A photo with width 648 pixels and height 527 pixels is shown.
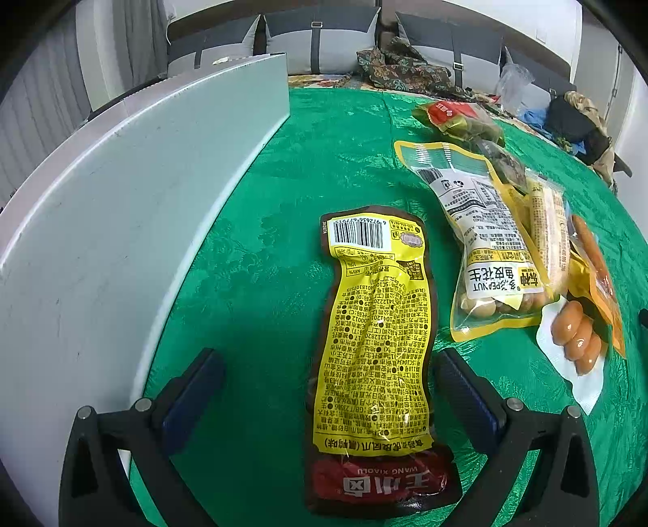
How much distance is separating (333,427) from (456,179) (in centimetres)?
16.5

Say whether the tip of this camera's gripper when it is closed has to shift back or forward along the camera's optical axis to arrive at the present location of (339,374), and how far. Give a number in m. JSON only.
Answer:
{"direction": "back", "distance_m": 0.035}

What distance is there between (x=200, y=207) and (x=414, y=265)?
0.449ft

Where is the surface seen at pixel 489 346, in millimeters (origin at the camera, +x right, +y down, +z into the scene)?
(87, 37, 110)

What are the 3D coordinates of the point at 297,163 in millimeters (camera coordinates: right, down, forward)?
(-26, -104, 209)

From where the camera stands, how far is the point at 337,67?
2.678 feet

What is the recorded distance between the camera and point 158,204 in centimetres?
10.4

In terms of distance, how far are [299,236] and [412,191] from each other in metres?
0.100

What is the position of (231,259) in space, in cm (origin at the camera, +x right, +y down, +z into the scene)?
(-5.8, -1.1, 14.5)

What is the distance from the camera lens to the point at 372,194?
0.591ft

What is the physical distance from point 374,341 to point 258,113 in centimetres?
22.8

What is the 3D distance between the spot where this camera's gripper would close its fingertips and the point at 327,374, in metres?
0.034

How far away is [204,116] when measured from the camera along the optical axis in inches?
4.79

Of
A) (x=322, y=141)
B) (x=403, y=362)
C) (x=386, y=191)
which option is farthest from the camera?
(x=322, y=141)

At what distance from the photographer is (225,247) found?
5.92 inches

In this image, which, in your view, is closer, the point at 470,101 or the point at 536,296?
the point at 536,296

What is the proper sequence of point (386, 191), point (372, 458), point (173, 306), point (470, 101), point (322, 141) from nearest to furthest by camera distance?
point (372, 458), point (173, 306), point (386, 191), point (322, 141), point (470, 101)

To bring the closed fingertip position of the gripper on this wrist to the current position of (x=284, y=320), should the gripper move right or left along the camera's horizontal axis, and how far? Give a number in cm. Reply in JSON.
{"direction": "left", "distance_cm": 2.0}

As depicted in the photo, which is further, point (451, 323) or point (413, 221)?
point (413, 221)

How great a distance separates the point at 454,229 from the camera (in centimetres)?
13.4

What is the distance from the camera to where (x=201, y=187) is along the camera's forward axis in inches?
5.61

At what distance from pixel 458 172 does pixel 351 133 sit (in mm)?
151

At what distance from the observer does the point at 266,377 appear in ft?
0.346

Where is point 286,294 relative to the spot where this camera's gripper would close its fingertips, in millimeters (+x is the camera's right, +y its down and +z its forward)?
(-21, -26, 0)

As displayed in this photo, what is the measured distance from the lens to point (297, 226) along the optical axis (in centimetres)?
16.0

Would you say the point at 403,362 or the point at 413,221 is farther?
the point at 413,221

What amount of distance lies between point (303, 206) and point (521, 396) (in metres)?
0.182
